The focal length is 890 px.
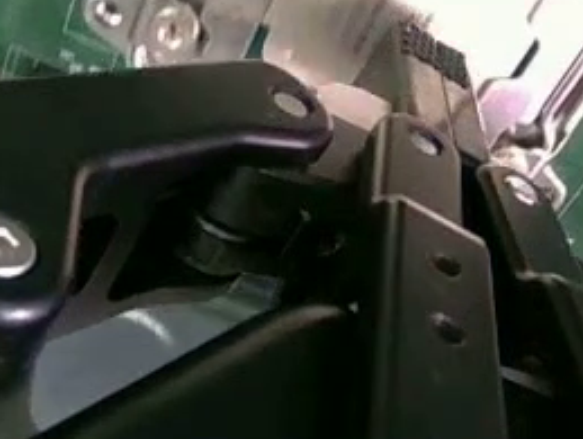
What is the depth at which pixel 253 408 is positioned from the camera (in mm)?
77

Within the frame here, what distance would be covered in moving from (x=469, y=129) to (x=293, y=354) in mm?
69

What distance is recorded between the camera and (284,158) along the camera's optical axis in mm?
110

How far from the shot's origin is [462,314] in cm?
8.8

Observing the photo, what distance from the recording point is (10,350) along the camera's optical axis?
0.243 ft

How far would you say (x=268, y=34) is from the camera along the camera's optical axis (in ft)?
0.52

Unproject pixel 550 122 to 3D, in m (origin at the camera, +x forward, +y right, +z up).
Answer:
(0.166, 0.049, 0.018)

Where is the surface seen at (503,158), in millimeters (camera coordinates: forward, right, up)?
(168, 40, 12)

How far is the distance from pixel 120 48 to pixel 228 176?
0.07 metres

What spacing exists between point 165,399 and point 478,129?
0.276ft

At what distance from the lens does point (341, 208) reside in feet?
0.38

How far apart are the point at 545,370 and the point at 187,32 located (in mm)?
93

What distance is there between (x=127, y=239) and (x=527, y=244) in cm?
4.9

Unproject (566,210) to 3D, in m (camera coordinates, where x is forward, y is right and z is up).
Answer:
(0.184, 0.058, 0.002)

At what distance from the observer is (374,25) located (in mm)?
154

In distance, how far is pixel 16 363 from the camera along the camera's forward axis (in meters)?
0.08

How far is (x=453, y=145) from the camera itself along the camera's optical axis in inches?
4.90

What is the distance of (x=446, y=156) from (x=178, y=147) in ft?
0.13
